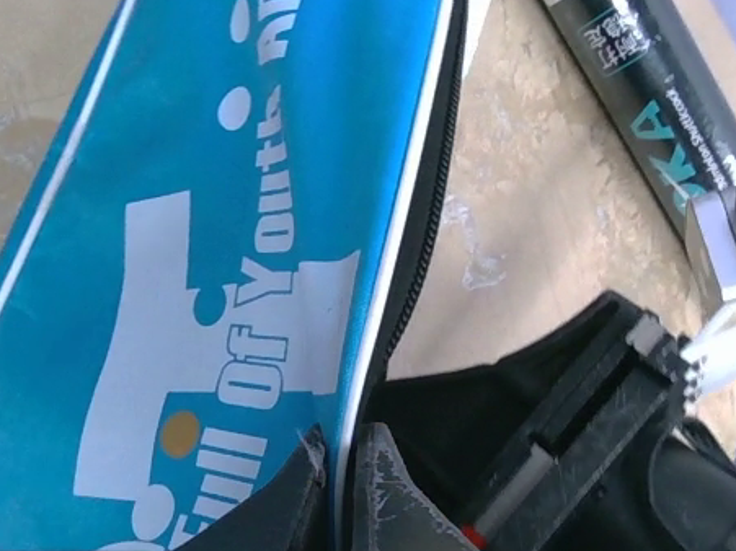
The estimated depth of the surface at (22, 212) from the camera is 11.0 inches.
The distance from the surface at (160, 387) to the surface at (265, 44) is 3.7 inches.
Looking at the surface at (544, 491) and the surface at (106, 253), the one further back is the surface at (106, 253).
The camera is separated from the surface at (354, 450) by 5.0 inches.
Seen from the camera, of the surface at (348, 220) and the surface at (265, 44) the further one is the surface at (265, 44).
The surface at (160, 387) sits 7.3 inches from the camera.
